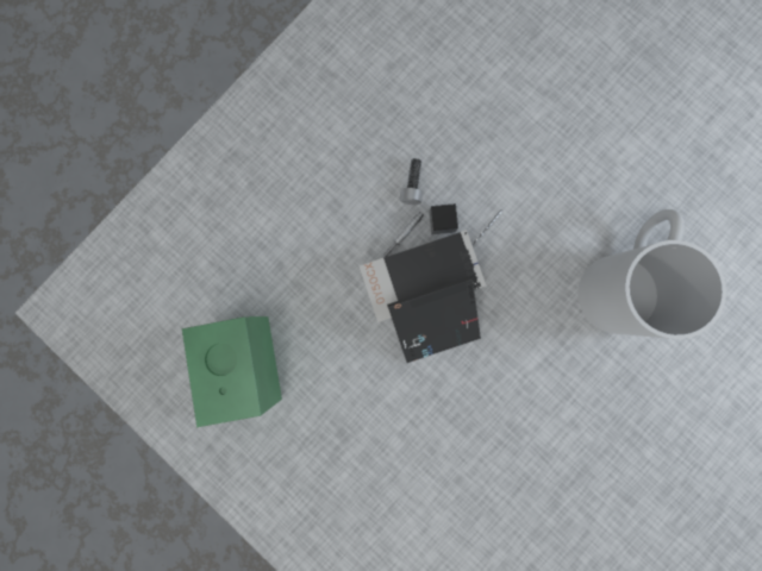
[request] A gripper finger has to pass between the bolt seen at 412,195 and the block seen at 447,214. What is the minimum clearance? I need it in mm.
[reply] 10
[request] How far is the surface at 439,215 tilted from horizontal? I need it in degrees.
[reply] 0
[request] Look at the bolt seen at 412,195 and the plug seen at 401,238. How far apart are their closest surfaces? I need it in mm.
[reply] 7
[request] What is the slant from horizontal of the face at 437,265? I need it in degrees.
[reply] 0
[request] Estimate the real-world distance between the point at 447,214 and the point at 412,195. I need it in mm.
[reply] 39
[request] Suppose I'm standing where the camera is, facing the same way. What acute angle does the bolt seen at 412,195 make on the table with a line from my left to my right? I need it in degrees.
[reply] 81
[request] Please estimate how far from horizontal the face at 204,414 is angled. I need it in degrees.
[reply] 0
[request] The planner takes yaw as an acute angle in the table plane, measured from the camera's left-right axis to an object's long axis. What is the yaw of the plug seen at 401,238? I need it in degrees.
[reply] 49
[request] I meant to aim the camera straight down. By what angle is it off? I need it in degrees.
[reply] 4
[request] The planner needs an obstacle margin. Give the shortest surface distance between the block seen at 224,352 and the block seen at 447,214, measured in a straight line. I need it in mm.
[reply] 188
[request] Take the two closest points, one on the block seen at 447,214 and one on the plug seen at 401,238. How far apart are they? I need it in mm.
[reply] 6
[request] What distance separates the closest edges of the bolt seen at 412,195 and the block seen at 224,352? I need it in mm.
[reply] 179
